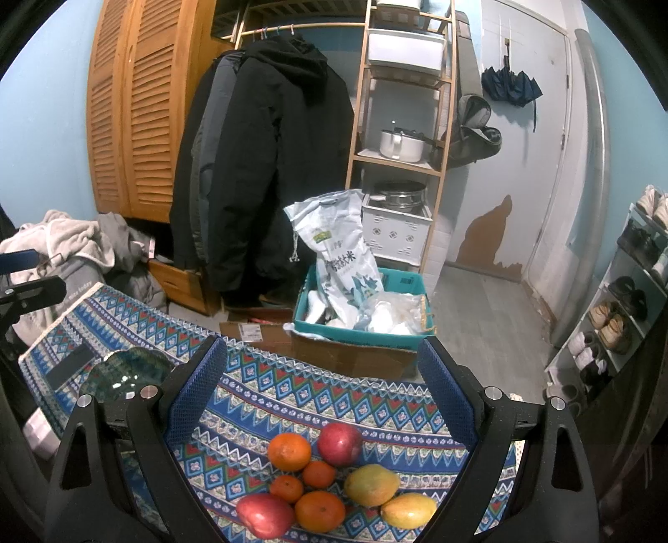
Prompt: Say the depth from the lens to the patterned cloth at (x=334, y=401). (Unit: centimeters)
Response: 40.6

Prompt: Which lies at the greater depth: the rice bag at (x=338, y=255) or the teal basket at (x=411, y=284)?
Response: teal basket

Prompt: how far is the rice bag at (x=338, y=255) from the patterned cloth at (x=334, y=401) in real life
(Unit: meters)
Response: 0.375

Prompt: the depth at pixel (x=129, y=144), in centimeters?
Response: 69.6

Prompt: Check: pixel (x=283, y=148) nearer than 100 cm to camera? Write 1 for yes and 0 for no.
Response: 1

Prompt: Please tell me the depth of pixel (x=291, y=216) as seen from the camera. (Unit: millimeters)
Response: 592

